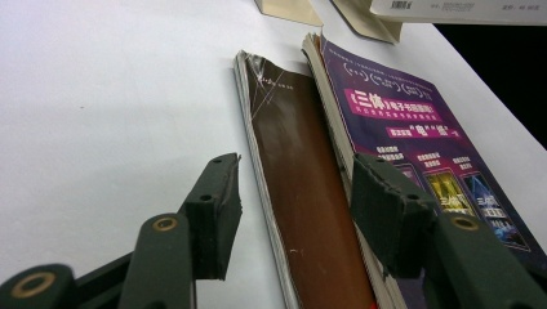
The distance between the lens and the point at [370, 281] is 16 cm.
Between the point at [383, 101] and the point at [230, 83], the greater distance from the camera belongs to the point at [383, 101].
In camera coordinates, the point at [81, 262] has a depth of 11 cm.
